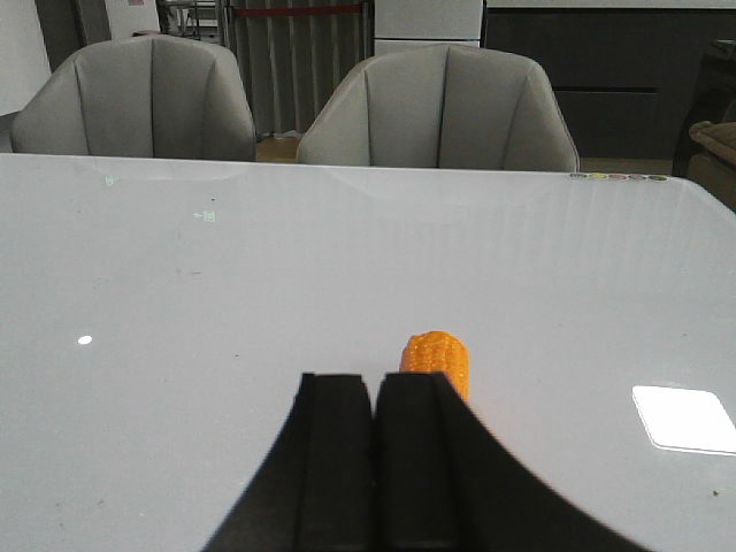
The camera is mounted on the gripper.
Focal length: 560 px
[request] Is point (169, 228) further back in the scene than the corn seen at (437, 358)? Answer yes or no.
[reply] Yes
